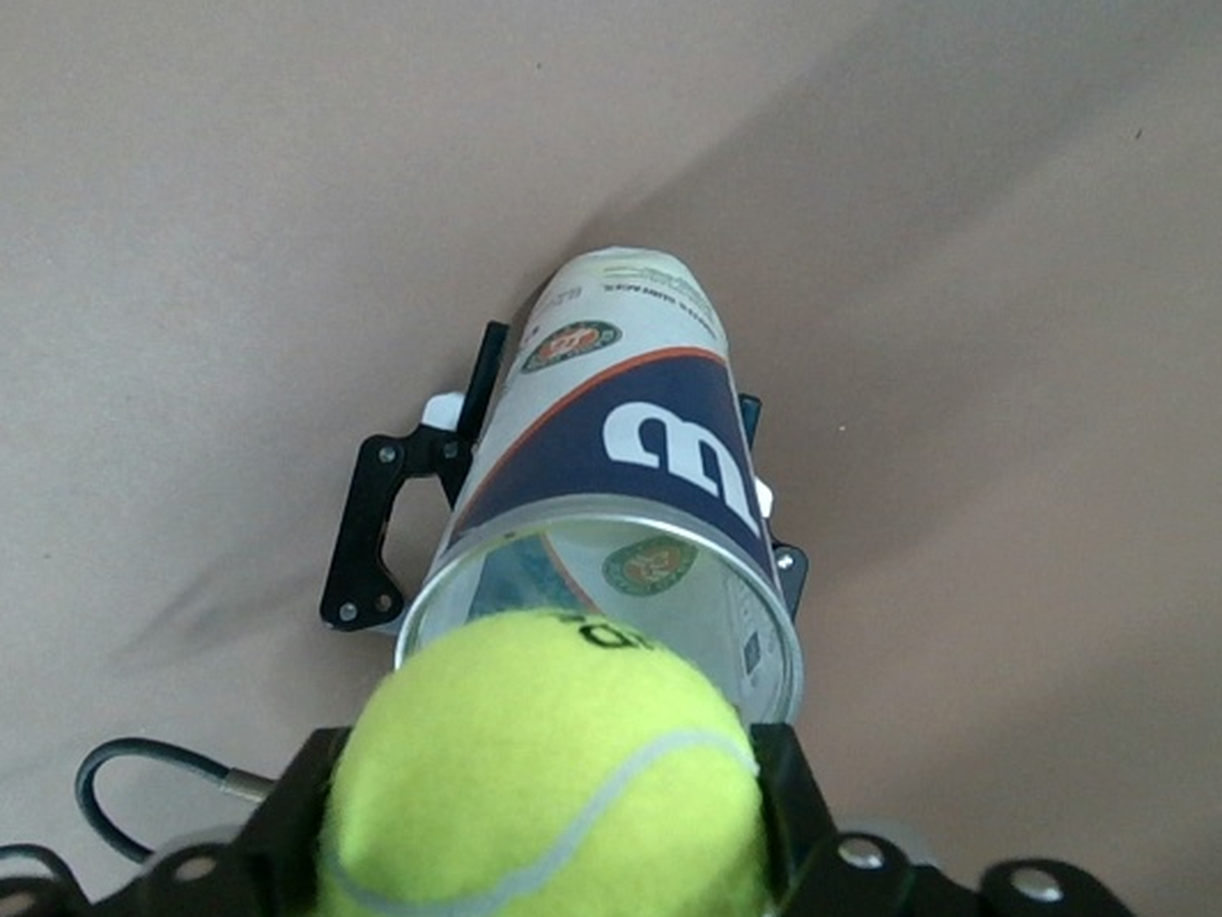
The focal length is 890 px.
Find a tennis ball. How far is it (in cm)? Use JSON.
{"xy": [543, 814], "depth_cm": 10.9}
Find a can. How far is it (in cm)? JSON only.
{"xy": [609, 499], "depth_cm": 16.2}
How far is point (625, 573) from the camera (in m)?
0.17
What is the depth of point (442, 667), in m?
0.13
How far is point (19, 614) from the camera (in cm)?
40.4
